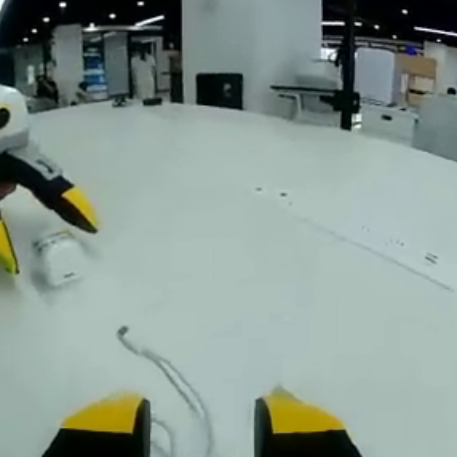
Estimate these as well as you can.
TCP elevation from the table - 4.6 cm
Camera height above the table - 15.4 cm
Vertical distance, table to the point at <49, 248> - 3.5 cm
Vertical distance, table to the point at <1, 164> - 8.1 cm
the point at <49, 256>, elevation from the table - 3.1 cm
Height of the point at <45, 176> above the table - 6.6 cm
